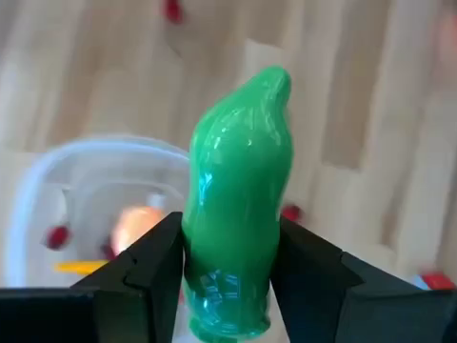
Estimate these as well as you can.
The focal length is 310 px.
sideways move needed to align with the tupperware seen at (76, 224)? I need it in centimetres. Probably 12.4 cm left.
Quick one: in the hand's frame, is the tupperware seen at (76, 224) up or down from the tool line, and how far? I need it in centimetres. It's 8.2 cm down.
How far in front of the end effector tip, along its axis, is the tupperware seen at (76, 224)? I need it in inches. Roughly 5.9 in ahead of the tips.
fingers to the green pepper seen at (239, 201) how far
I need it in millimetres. It's 34 mm.
